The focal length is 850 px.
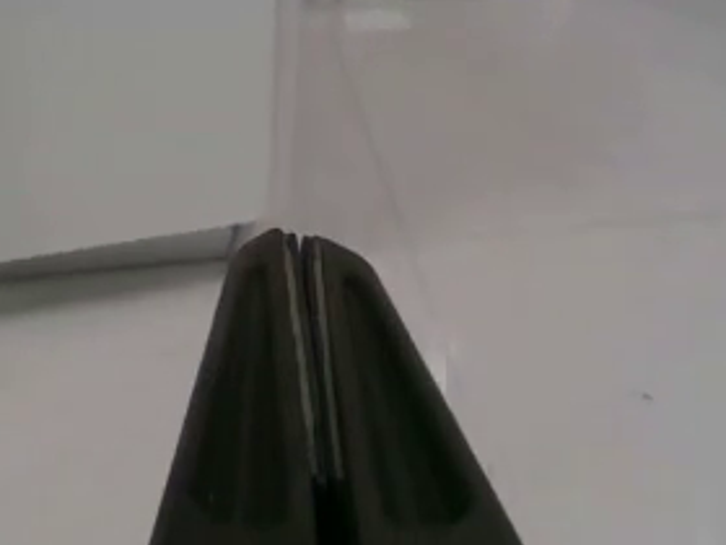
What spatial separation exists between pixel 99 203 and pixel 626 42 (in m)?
0.856

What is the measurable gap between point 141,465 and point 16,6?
1.376 ft

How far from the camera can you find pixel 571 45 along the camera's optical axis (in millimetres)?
1292

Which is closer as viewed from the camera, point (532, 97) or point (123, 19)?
point (123, 19)

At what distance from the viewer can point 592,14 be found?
1.346m

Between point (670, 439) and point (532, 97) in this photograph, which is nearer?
point (670, 439)

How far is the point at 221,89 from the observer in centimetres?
72.7

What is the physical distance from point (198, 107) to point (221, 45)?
0.213ft

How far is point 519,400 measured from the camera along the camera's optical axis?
0.897 meters

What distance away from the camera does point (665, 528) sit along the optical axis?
833 millimetres

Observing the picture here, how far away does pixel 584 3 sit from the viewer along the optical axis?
1363 millimetres

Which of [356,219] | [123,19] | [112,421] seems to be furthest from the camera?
[356,219]

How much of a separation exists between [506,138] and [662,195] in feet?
0.656

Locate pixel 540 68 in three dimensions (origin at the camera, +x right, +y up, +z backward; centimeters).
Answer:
(24.2, 28.4, -124.8)

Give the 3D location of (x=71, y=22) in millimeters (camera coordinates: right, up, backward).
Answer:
(-229, 197, -647)

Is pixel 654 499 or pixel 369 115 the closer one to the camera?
pixel 654 499

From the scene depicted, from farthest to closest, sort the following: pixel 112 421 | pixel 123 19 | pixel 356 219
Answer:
pixel 356 219 > pixel 112 421 > pixel 123 19

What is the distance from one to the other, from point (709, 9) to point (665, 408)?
29.40 inches

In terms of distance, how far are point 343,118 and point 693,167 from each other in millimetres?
447

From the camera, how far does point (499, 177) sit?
1098mm

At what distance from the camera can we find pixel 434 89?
1.190 m

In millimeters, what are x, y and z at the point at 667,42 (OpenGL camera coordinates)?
(435, 333, -1323)

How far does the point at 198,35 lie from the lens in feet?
2.238
